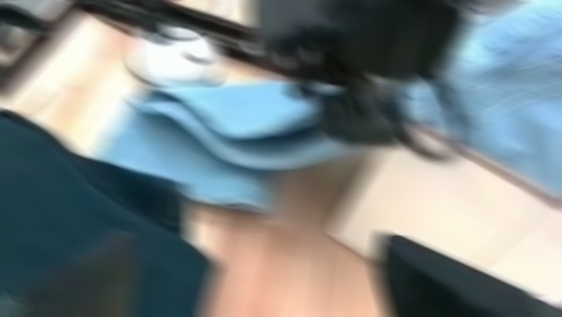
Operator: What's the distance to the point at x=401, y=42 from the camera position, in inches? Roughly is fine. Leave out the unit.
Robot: 11
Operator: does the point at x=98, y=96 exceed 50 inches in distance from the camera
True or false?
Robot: False.
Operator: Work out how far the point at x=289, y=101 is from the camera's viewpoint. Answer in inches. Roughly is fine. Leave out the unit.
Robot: 27
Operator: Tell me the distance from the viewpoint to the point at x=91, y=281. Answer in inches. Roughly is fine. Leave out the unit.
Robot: 3
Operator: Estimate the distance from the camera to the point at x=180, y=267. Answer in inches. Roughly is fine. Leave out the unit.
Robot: 13
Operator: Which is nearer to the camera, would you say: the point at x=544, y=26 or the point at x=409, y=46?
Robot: point at x=409, y=46
